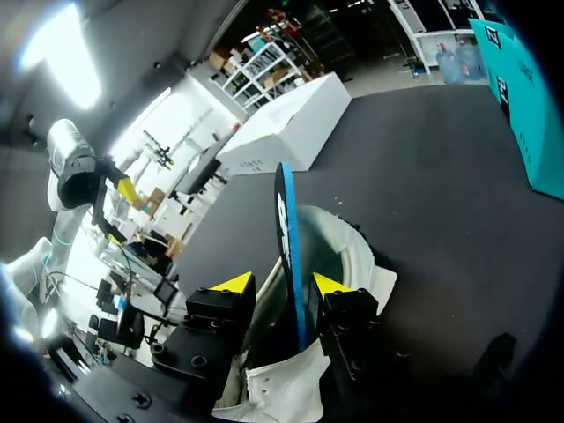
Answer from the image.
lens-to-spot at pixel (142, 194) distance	3.094 m
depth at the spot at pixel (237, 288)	0.090 m
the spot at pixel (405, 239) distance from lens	0.170 m
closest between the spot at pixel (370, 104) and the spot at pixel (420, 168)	the spot at pixel (420, 168)
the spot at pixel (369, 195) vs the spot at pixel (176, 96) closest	the spot at pixel (369, 195)
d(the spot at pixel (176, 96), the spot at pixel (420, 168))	5.146 m
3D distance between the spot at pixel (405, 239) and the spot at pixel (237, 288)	0.177 m
